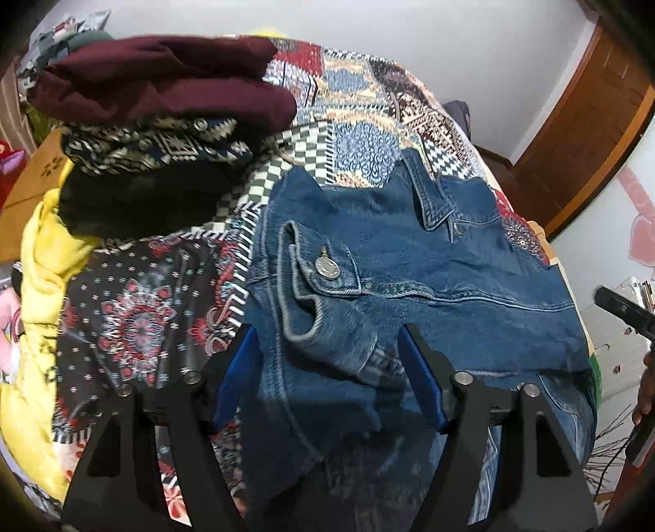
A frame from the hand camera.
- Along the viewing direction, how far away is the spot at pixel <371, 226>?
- About 23.5 cm.
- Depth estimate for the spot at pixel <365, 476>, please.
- About 10.0 cm.
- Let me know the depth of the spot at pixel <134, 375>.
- About 16.6 cm.
